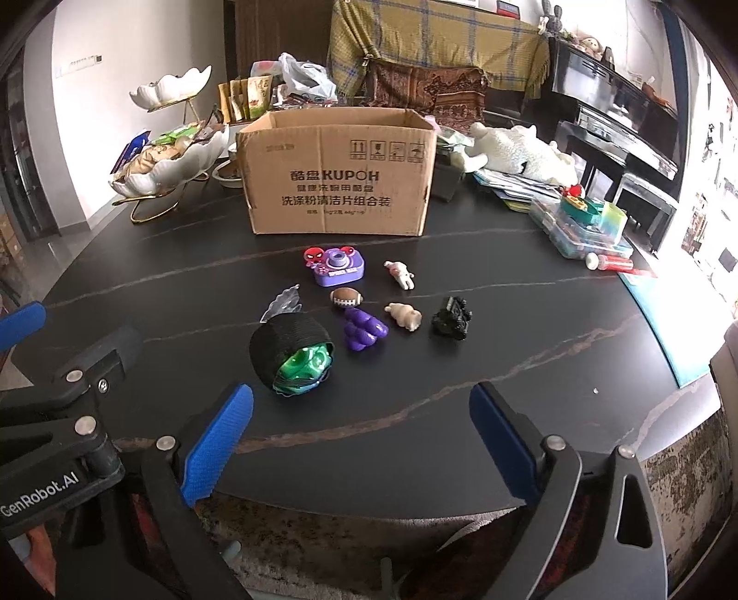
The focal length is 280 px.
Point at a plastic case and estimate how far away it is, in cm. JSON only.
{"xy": [581, 231], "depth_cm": 35.2}
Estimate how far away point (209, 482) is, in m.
0.065
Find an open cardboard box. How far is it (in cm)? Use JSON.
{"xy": [339, 185], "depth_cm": 32.2}
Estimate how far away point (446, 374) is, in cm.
23.4
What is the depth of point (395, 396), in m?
0.221
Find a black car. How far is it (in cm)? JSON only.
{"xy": [452, 319], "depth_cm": 23.9}
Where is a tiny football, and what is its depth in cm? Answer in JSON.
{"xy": [346, 298], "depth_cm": 27.4}
